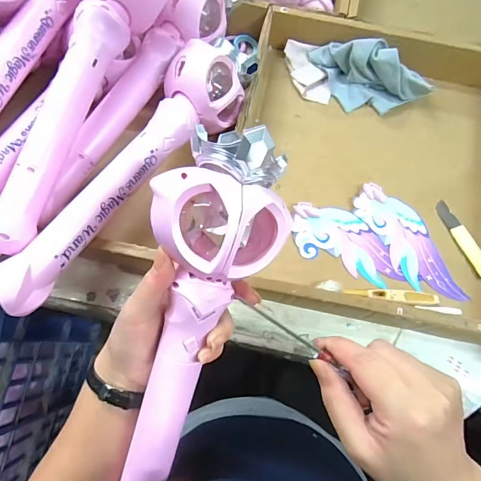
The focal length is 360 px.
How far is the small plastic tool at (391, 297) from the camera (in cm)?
41.0
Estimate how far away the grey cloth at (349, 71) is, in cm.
47.8
